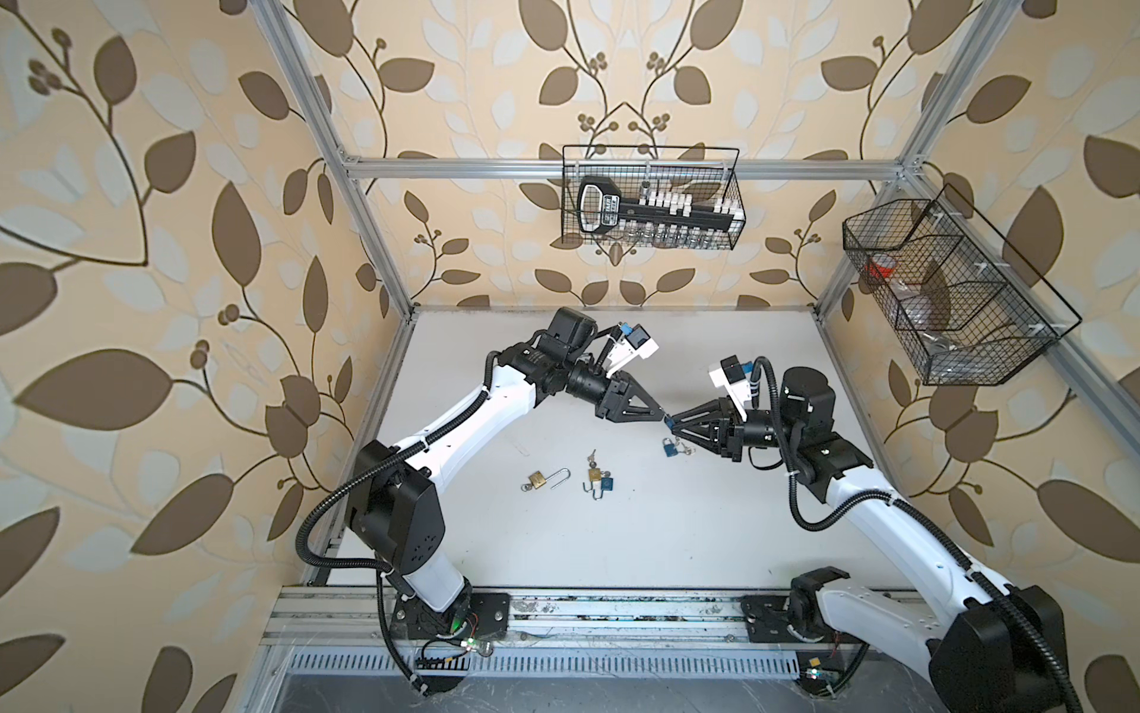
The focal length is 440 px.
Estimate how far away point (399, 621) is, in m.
0.743
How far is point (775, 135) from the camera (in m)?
0.895
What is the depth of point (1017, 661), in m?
0.414
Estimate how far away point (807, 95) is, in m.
0.839
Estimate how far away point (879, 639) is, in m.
0.542
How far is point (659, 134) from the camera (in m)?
0.895
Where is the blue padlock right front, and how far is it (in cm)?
(669, 450), 95.3 cm
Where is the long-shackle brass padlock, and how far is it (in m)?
(537, 479), 0.910 m
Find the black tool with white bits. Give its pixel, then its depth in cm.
(602, 209), 86.3 cm
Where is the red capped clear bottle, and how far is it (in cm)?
(882, 265), 89.1 cm
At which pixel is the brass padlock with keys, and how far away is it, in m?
(594, 473), 0.915 m
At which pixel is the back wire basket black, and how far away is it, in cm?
(706, 173), 92.5 cm
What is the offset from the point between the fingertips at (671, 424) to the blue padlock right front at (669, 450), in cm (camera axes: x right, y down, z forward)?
4.4, 9.7, 25.7
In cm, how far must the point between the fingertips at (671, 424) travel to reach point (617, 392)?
11.5
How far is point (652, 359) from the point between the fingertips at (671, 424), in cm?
11.6
